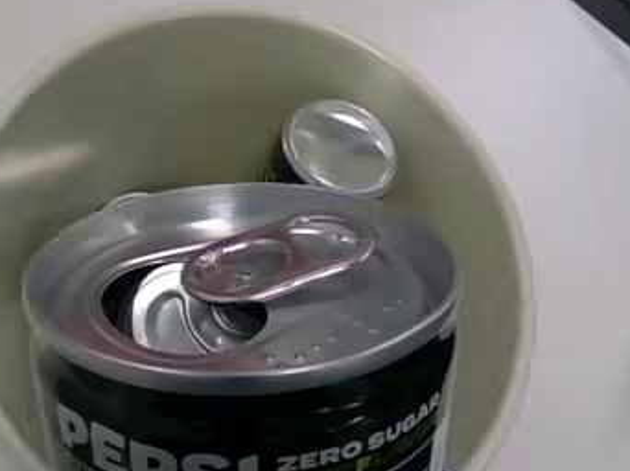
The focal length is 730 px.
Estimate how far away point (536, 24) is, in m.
0.657
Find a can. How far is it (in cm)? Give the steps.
Position in the image: (334, 144)
Opposite edges: (280, 136), (394, 156)
Apparent span = sqrt((394 - 280)^2 + (156 - 136)^2) = 116 px
Real span: about 5.1 cm
Distance from the camera = focal length * real span / apparent span = 730 * 5.1 / 116 = 32.1 cm
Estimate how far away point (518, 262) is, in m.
0.282
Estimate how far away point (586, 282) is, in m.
0.559
